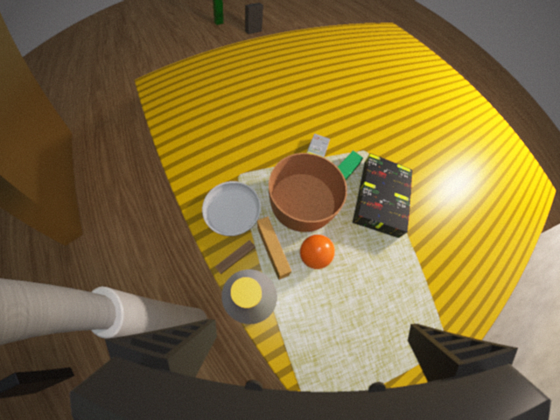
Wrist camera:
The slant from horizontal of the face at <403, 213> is 0°.
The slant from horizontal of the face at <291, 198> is 0°.
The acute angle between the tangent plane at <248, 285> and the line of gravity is 90°.
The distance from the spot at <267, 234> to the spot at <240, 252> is 6.2 cm.
